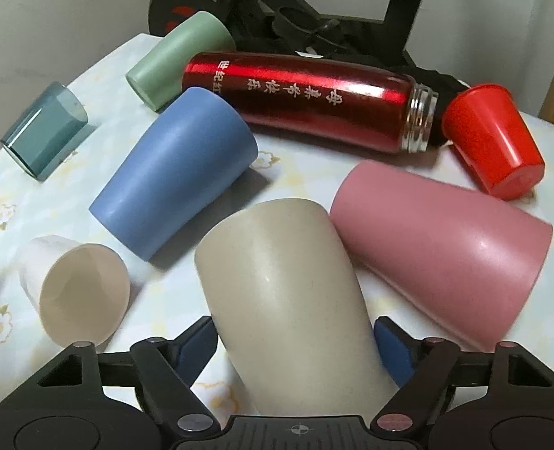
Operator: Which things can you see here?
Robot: There are several plain cups in different colours, a bottle, a pale patterned tabletop, black gripper fingers and some black equipment at the back.
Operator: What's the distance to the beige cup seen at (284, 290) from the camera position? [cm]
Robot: 12.1 centimetres.
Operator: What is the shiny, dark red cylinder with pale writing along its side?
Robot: A metal bottle or thermos
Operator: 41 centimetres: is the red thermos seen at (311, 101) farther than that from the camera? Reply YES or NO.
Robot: NO.
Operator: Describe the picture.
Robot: A robot gripper reaches over a light tabletop where colourful cups and a metallic bottle are lying on their sides or tilted.
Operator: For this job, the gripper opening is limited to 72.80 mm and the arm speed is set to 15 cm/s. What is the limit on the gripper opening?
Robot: The gripper opening is limited to 72.80 mm.
